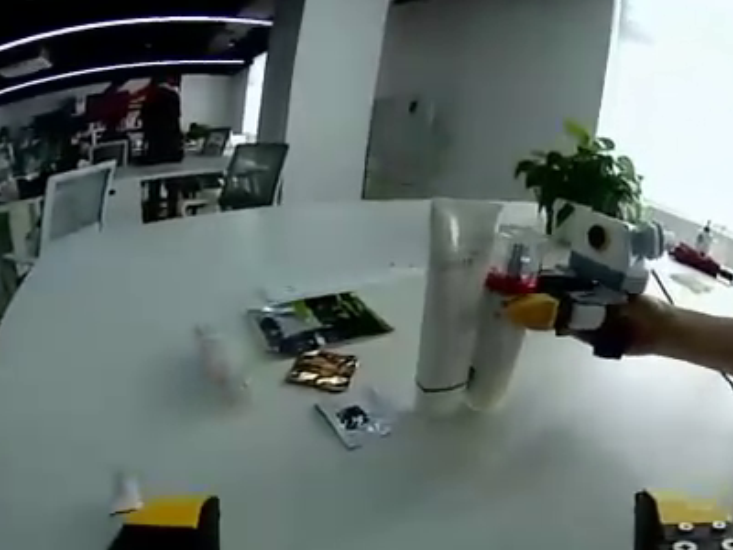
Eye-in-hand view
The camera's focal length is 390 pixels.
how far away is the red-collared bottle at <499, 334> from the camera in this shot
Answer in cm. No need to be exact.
The camera is 29 centimetres from the red-collared bottle at <499, 334>.
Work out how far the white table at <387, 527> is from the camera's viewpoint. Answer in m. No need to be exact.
The depth is 0.21 metres.
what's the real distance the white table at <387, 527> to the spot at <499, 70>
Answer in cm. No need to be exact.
Estimated: 322 centimetres.
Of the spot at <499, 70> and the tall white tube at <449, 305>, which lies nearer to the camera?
The tall white tube at <449, 305> is closest.
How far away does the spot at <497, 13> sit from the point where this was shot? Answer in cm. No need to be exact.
About 258 centimetres.
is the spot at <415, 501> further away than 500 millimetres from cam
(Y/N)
N.
